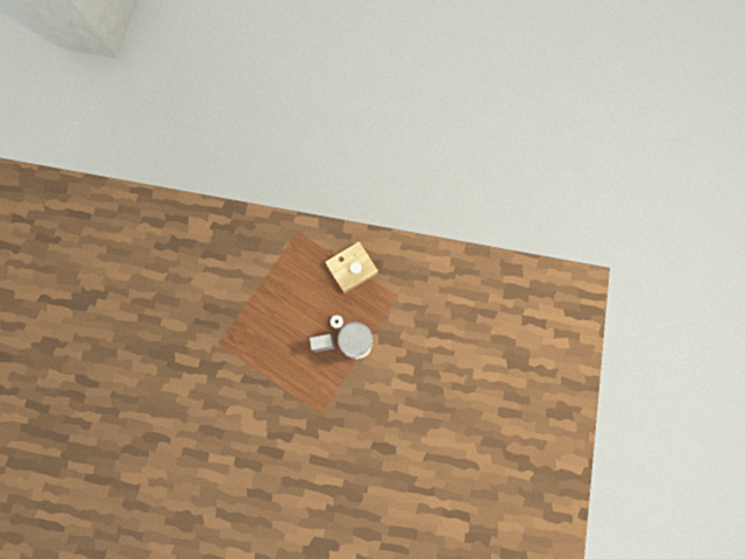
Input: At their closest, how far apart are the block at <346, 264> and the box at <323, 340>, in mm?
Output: 98
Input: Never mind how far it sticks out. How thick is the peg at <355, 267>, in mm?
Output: 23
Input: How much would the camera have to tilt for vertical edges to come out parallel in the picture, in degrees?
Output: 78
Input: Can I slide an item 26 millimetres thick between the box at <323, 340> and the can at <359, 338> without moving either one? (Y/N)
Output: N
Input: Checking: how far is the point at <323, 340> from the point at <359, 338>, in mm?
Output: 85
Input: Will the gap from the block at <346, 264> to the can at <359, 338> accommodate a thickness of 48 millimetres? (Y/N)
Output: Y
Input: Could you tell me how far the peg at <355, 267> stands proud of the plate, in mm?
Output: 13
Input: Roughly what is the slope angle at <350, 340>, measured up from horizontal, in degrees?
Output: 0
